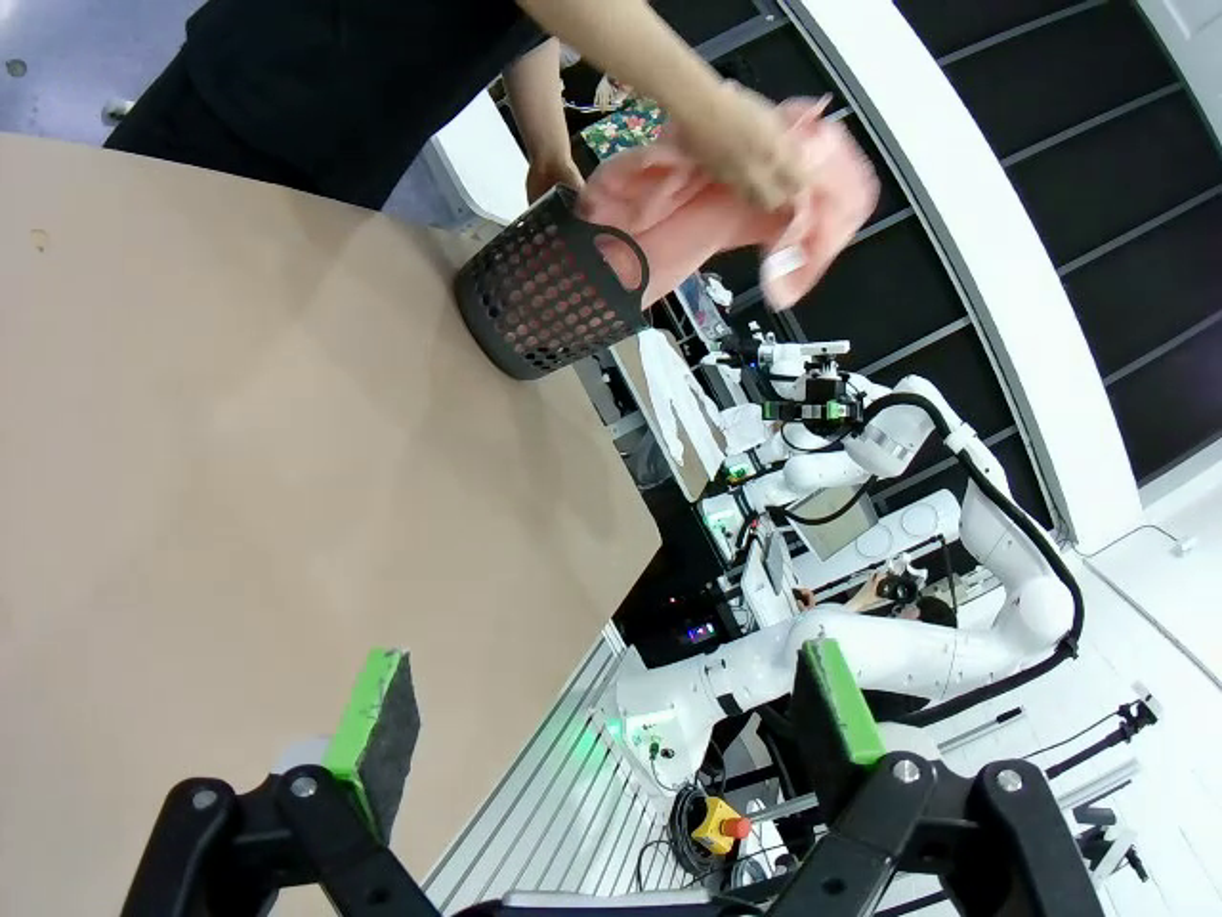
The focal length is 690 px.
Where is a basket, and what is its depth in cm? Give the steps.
Position in the image: (545, 295)
Opposite edges: (503, 231), (604, 349)
Apparent span = √((604 - 503)² + (349 - 231)²) = 155 px
True span ≈ 20.4 cm
Depth = focal length × true span / apparent span = 690 × 20.4 / 155 = 90.8 cm
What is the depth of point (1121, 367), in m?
3.550
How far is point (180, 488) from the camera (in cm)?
37.5
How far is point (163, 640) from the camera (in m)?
0.319
